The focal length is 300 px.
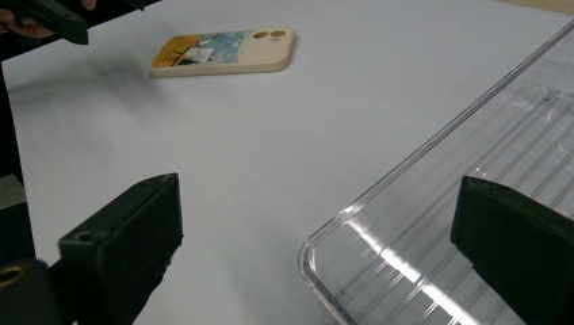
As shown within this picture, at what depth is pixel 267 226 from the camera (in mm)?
196

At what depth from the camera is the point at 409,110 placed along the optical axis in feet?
0.782

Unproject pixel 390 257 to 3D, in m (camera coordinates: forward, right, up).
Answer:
(0.168, 0.060, -0.055)

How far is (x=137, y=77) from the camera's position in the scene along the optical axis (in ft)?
1.159

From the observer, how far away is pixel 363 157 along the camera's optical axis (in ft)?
0.712

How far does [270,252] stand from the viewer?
18.4 cm

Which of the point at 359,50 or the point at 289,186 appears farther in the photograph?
the point at 359,50

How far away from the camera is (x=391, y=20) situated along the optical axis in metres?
0.327

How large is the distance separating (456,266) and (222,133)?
199 millimetres

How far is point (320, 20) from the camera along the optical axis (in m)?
0.357

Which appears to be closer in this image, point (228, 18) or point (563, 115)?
point (563, 115)

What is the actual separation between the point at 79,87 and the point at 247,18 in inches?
9.15

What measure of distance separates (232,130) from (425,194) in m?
0.163

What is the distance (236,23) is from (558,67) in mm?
344

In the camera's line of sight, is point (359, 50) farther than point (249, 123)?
Yes

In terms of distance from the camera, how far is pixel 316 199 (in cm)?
20.2

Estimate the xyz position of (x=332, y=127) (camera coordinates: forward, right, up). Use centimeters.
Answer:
(24.2, 3.8, 2.8)

